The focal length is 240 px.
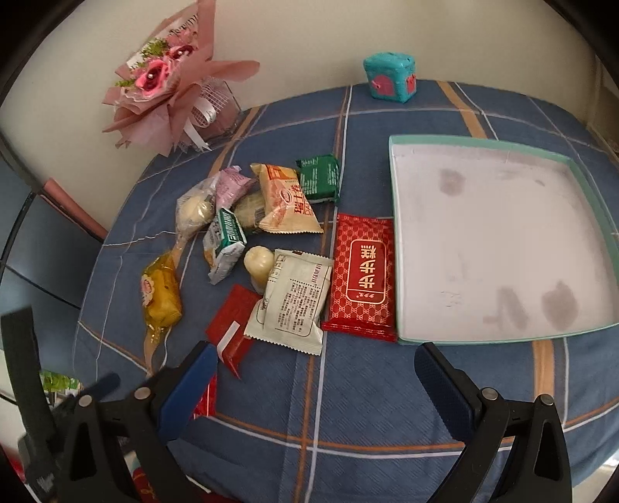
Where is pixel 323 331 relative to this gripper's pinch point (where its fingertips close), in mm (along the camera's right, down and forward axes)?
(7, 15, 72)

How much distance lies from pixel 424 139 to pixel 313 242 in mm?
184

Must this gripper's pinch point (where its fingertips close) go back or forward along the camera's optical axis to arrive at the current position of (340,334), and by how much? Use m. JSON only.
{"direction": "forward", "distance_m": 0.066}

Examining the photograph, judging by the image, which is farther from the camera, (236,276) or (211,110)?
(211,110)

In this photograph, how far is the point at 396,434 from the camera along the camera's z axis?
144 mm

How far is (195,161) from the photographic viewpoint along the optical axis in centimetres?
43.5

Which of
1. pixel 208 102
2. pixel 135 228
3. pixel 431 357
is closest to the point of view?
pixel 431 357

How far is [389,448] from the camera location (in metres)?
0.140

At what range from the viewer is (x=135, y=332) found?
274 millimetres

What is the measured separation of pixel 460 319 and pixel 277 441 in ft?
0.610

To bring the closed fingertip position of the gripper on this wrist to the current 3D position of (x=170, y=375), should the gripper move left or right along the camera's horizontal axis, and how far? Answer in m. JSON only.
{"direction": "left", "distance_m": 0.055}

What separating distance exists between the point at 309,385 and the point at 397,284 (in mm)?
108

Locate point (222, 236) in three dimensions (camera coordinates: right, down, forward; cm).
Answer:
(-9.4, -3.7, 23.2)

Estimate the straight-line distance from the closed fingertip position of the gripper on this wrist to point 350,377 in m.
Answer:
0.073

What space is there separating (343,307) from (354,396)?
0.238 ft

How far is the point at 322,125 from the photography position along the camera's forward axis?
13.19 inches

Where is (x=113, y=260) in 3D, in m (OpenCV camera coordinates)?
(-0.448, -0.028, 0.392)

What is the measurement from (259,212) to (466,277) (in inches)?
8.94

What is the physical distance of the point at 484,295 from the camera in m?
0.167

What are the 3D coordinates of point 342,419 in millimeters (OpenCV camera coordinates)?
(23, 117, 162)

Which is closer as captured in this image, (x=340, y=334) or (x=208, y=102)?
(x=340, y=334)

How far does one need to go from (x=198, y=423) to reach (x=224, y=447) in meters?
0.041

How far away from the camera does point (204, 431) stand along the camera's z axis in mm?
185

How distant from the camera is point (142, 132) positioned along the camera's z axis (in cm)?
28.2

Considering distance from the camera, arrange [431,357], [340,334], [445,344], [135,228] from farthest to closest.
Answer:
[135,228], [340,334], [445,344], [431,357]

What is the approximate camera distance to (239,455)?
0.548ft
